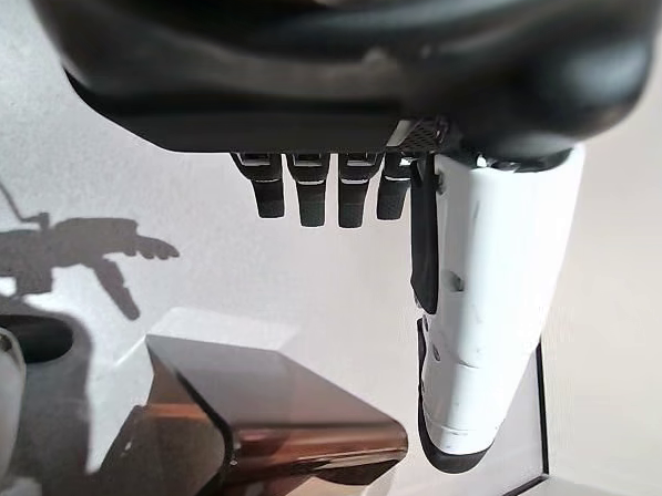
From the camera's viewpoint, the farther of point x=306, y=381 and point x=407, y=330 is point x=407, y=330.
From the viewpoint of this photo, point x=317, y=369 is 33.4 inches away.
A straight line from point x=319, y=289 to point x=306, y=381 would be 13.1 inches long.
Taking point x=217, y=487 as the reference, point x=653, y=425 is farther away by 36.1 inches.
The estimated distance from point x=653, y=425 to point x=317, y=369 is 49.1 inches.
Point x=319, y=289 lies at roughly 34.8 inches from the camera.
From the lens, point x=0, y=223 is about 20.6 inches away.
